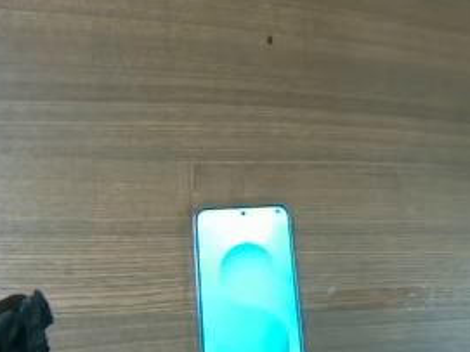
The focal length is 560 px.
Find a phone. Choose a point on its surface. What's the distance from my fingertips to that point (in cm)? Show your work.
Where the fingertips would meet: pixel (309, 326), depth ≈ 9.5 cm
Phone: pixel (250, 311), depth ≈ 37.9 cm
Ahead = object depth − fingertip depth = 37.9 − 9.5 = 28.4 cm
Right of the fingertips ≈ -4.2 cm
Down from the fingertips ≈ 9.0 cm
Straight-line distance = √(ahead² + right² + down²) = √(28.4² + (-4.2)² + 9.0²) = 30.1 cm
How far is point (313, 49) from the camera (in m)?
0.472
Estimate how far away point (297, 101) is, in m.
0.451
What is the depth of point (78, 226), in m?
0.362
